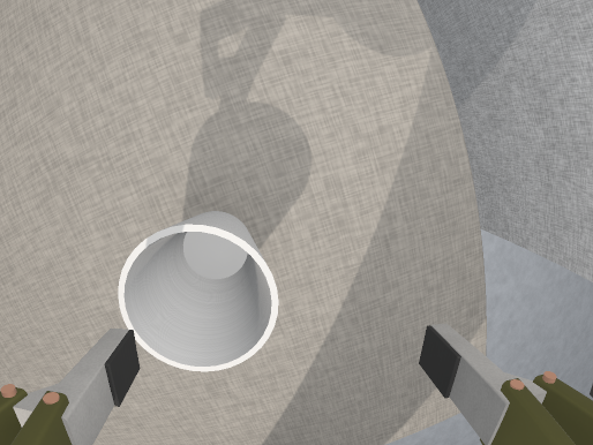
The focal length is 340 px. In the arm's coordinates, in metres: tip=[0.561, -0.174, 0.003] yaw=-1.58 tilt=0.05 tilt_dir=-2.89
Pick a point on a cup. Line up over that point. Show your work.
Cup: at (200, 294)
Spot straight below the gripper: (277, 312)
Offset right in the image ≈ -0.044 m
Offset up in the image ≈ -0.020 m, after correcting for the viewing angle (in raw pixels, the point is above the landing spot)
Image right, in the arm's axes = (cos(yaw), sin(yaw)) = (cos(-1.58), sin(-1.58)) = (-0.009, -1.000)
Image up, in the arm's axes = (-sin(yaw), cos(yaw)) = (1.000, -0.009)
Move = offset right · image right + offset up · image up = -0.044 · (-0.009, -1.000) + (-0.020) · (1.000, -0.009) = (-0.020, 0.044) m
Goal = tip + move = (0.561, -0.174) + (-0.020, 0.044) = (0.541, -0.130) m
Distance to move = √((-0.020)² + 0.044²) = 0.048 m
Lined up already (within 0.02 m)? 0.048 ≥ 0.02, so no
